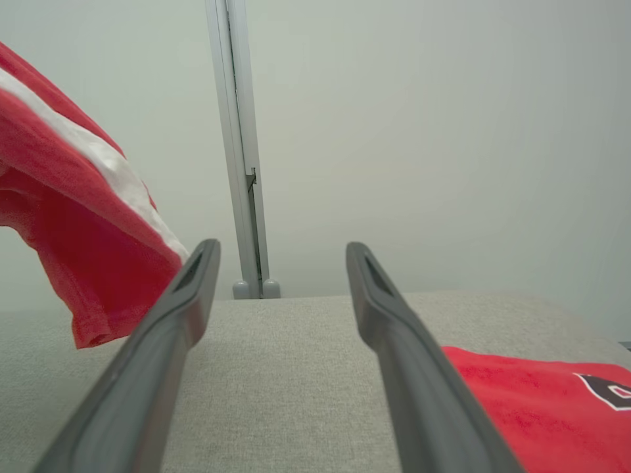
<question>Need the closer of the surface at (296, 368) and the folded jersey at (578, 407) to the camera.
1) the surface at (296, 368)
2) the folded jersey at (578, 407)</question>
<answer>2)</answer>
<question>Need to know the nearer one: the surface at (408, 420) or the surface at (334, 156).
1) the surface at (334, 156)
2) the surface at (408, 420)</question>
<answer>2)</answer>
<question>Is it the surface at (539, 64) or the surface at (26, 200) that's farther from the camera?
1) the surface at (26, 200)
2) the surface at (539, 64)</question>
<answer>2)</answer>
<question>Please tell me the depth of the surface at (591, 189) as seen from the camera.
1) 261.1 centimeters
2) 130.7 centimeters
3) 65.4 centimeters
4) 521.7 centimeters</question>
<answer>3)</answer>
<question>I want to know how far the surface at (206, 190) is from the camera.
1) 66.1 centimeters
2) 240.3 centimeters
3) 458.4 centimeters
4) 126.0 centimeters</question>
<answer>1)</answer>
